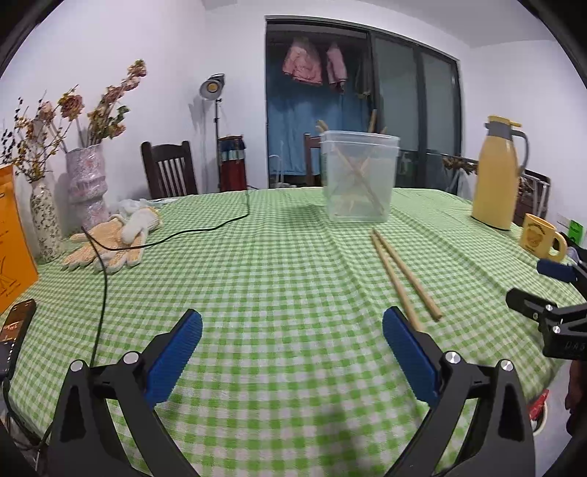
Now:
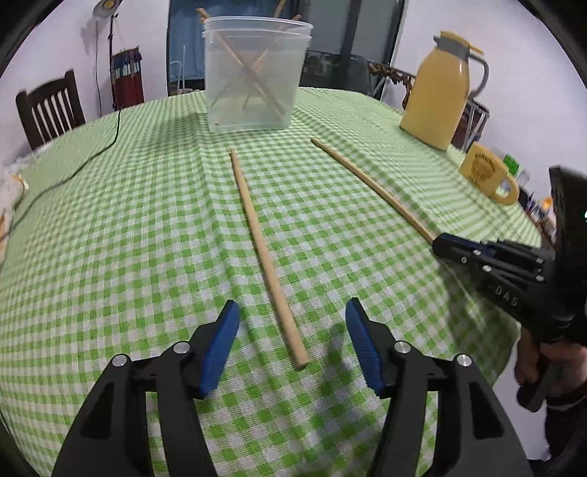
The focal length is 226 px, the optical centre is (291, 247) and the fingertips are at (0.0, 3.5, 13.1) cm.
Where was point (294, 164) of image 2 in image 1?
[396, 246]
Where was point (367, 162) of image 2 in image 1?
[446, 245]
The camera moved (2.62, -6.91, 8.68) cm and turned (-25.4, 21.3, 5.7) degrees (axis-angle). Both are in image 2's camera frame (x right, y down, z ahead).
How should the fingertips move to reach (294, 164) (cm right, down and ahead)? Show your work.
Same point in image 1: (396, 246)
Lens distortion: too large to triangulate
Estimated depth ≈ 23.9 cm
Right of the camera ≈ 0.4 cm
Down from the camera ≈ -9.2 cm
Offset = (right, down, depth) - fingertips = (0.4, -9.2, 23.9) - (0.0, 3.5, 13.1) = (0.4, -12.7, 10.8) cm
Between the fingers? no
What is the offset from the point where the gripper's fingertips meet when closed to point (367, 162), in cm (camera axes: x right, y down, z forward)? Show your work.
Same point in image 1: (446, 245)
Lens distortion: too large to triangulate
Estimated depth ≈ 25.7 cm
Right of the camera ≈ 9.6 cm
Down from the camera ≈ -10.6 cm
Offset = (right, down, depth) - fingertips = (9.6, -10.6, 25.7) - (0.0, 3.5, 13.1) = (9.6, -14.1, 12.6) cm
Between the fingers? no
